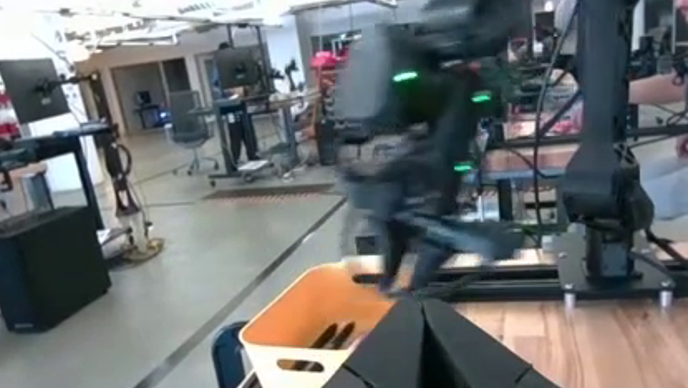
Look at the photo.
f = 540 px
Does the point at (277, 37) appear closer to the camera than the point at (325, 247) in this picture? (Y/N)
N
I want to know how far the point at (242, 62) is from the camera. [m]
5.46 m
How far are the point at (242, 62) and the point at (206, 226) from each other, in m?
1.79 m
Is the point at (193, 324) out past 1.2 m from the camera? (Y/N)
Y
